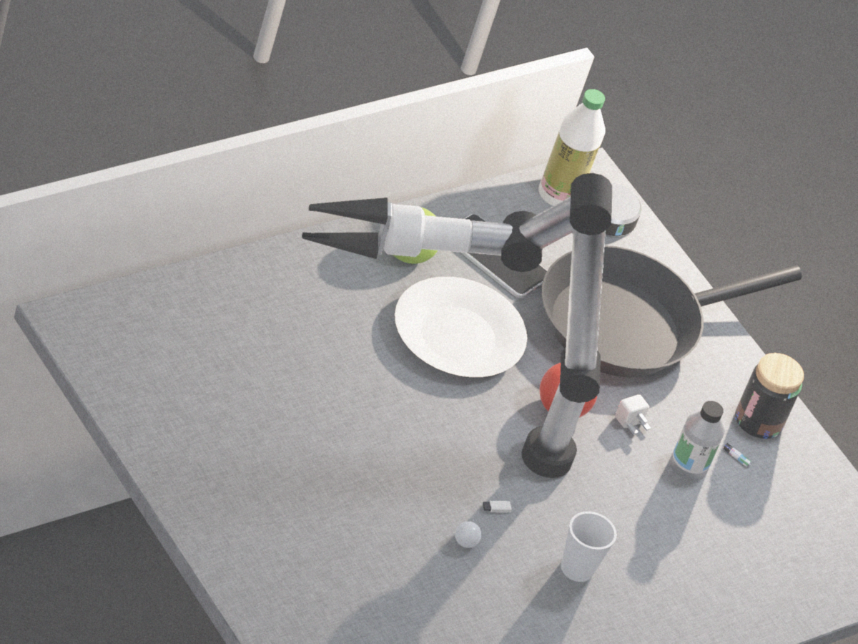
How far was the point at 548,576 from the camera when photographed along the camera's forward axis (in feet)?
17.00

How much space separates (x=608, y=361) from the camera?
5.42 m

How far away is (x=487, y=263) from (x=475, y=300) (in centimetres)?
8.3

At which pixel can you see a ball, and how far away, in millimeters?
[467, 534], 5156 millimeters

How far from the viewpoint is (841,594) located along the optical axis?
17.339ft

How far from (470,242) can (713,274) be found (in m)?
1.66

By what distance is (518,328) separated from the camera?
546.3 cm

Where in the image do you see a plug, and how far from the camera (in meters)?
(497, 506), 5.233 meters

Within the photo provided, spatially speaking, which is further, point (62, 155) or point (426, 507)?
point (62, 155)

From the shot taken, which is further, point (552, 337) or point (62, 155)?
point (62, 155)

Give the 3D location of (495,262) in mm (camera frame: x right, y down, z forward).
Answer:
(96, -85, 5558)

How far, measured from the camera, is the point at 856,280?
22.049ft

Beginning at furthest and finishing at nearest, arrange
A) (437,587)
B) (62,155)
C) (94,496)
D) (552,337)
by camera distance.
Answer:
(62,155)
(94,496)
(552,337)
(437,587)

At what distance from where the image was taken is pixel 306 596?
5.06m

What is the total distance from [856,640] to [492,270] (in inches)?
40.08

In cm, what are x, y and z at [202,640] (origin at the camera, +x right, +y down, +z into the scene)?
(-34.2, 48.1, 582.4)

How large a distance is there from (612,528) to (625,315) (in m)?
0.49

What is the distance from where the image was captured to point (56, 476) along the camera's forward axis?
5.83m

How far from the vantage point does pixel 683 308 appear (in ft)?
18.25
